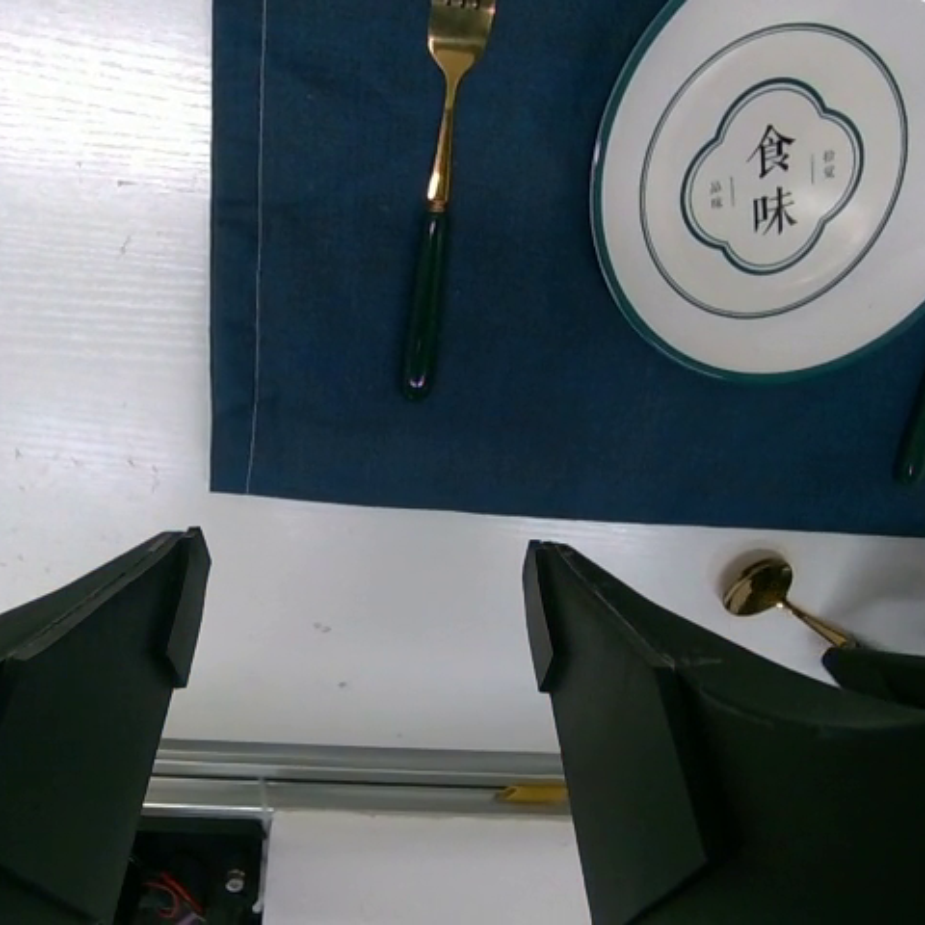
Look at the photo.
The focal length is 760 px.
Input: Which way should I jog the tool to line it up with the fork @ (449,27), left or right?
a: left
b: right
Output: b
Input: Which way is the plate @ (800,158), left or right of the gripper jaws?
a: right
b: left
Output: a
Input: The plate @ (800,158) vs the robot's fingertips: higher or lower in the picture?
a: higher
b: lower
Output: a
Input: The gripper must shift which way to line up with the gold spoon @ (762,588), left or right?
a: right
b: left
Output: a
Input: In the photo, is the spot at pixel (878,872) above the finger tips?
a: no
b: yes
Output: a
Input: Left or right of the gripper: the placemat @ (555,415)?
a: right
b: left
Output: a
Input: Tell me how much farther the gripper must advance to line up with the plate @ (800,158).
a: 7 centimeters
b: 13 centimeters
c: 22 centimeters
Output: c
